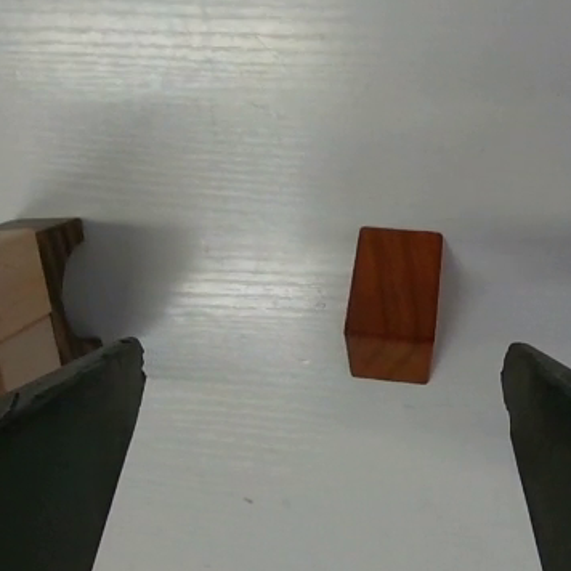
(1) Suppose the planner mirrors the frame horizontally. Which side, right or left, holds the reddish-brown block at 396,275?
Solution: left
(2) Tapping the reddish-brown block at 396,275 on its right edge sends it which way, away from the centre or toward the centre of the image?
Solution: toward the centre
